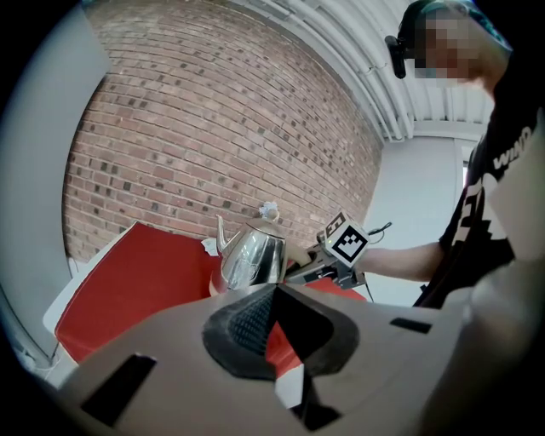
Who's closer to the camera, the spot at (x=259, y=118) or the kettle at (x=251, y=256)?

the kettle at (x=251, y=256)

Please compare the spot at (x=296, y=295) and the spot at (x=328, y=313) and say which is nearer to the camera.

the spot at (x=328, y=313)

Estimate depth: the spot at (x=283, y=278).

around 27.5 centimeters

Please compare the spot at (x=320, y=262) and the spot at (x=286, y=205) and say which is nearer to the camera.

the spot at (x=320, y=262)

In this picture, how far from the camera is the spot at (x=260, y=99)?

around 60.3 centimeters

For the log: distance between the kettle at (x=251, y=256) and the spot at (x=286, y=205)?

around 68.3 centimeters

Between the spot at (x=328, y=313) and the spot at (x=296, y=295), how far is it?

around 3.4 centimeters

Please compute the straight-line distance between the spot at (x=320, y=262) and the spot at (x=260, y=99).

around 89.7 centimeters

